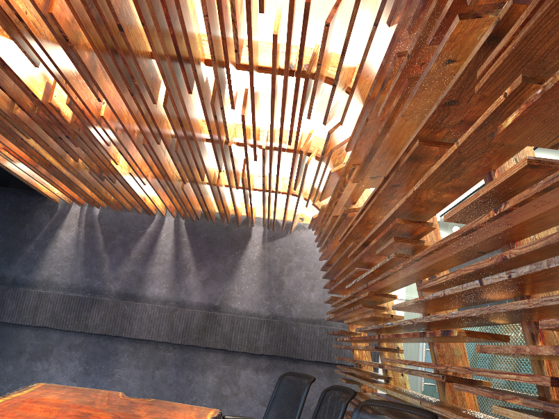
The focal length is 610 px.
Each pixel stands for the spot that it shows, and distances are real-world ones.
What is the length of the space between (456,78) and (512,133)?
38 centimetres

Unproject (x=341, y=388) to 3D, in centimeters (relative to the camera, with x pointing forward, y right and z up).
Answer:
(412, 41, -115)

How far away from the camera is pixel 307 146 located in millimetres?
4968

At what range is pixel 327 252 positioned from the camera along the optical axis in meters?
6.53

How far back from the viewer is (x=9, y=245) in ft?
27.9

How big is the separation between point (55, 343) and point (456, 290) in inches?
277

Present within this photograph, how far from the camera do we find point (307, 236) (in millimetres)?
8616

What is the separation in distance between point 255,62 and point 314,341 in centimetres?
548

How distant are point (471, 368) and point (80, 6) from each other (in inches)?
98.4

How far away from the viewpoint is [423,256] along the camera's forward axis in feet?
9.01

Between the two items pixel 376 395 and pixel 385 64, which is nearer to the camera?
pixel 385 64

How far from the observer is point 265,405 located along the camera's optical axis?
8152 mm

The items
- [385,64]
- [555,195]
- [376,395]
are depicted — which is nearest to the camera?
[555,195]

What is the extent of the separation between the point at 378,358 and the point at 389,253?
4974mm

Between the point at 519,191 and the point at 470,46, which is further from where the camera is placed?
the point at 470,46

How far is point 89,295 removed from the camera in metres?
8.38

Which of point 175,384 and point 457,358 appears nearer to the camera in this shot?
point 457,358

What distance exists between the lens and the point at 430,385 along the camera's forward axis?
6734mm

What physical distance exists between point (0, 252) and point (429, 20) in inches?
305

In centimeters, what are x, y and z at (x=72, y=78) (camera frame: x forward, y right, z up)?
(407, -140, 88)

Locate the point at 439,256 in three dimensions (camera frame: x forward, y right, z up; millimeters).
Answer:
(2694, 702, -202)

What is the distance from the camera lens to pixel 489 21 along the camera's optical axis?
1.93 metres

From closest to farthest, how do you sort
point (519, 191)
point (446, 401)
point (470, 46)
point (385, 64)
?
point (519, 191), point (470, 46), point (385, 64), point (446, 401)
